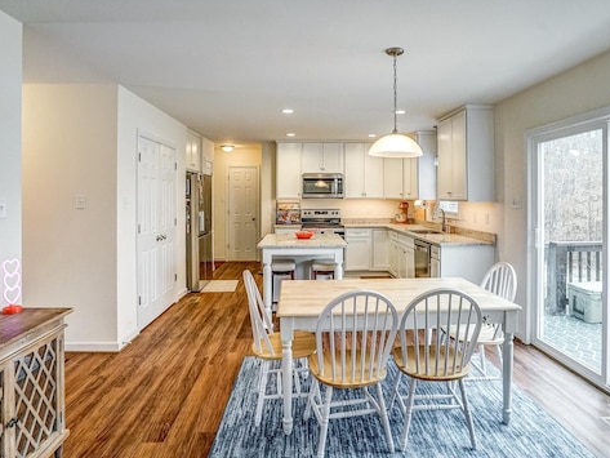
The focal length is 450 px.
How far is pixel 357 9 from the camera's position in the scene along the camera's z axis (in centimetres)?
243

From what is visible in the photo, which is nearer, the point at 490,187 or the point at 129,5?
the point at 129,5

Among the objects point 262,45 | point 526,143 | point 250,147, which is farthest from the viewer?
point 250,147

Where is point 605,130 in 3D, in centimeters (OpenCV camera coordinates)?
(212, -69, 307)

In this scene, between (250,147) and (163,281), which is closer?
(163,281)

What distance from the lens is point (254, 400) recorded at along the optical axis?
9.81 feet

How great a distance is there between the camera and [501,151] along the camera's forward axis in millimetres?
4609

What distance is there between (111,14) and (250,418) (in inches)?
97.0

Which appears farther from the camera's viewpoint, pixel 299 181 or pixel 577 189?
pixel 299 181

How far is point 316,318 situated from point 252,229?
729cm

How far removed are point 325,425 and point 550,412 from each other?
151 centimetres

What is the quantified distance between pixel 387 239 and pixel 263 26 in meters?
5.24

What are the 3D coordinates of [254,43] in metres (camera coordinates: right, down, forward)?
(-0.32, -1.21, 2.96)

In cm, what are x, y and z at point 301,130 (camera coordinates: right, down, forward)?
(-5, -145, 665)

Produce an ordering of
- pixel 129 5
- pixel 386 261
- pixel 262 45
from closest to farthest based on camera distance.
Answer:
1. pixel 129 5
2. pixel 262 45
3. pixel 386 261

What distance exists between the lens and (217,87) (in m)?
4.11

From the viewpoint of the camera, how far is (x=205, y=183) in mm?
7374

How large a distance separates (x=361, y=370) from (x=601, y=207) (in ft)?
7.33

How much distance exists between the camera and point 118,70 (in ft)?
11.9

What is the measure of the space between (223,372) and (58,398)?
1.38 m

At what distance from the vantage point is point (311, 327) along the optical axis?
2426 mm

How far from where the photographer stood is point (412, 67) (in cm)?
346

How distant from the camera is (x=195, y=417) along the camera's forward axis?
2789mm
